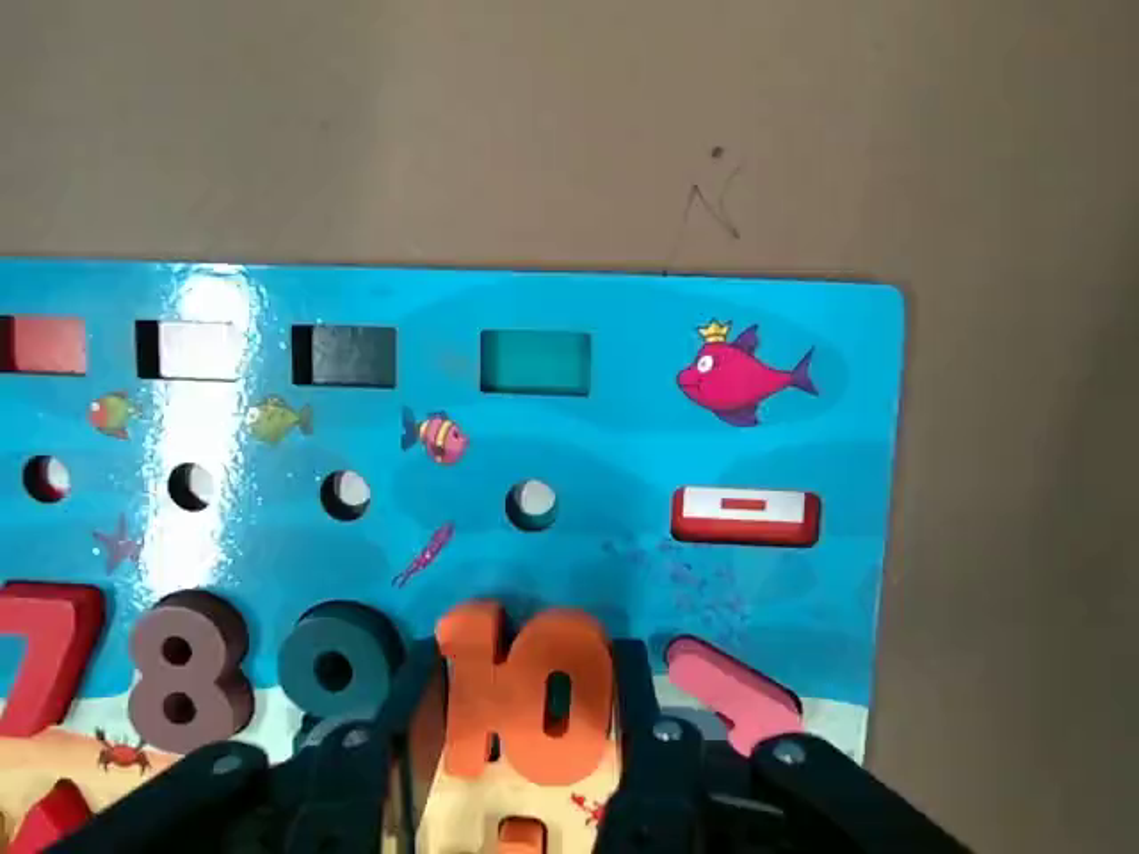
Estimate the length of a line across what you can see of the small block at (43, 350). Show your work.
True size: about 1.4 cm
Endpoints: (43, 315), (43, 372)
Size in the image = 372 - 315 = 57 px
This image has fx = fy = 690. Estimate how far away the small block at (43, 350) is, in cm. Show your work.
Depth = focal length * true size / size in the image = 690 * 1.4 / 57 = 16.9 cm
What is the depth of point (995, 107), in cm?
14.6
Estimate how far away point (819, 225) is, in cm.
15.1
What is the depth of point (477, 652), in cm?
15.1
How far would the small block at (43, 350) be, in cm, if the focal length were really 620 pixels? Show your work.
Depth = focal length * true size / size in the image = 620 * 1.4 / 57 = 15.2 cm
